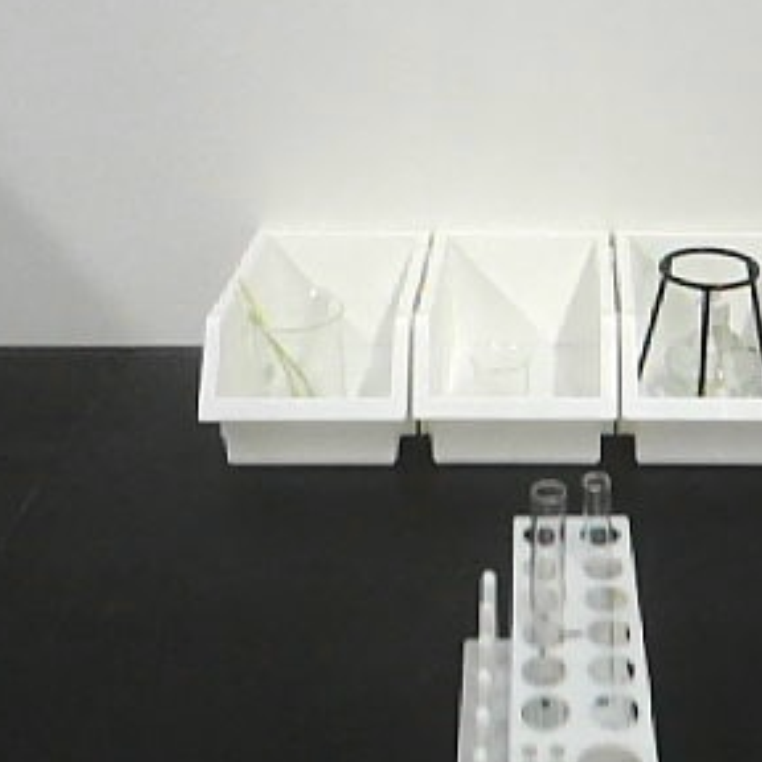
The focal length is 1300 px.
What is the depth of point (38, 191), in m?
1.154
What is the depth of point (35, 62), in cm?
110.4
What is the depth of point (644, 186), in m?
1.145
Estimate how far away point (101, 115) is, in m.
1.124
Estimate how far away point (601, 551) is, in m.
0.747
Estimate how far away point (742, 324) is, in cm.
116.5
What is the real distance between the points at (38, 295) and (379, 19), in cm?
41.4
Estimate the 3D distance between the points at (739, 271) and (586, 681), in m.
0.571
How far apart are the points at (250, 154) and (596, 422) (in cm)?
39.5
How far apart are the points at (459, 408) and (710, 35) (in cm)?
38.1
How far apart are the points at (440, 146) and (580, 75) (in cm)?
13.7
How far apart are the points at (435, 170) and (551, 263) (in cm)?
13.1
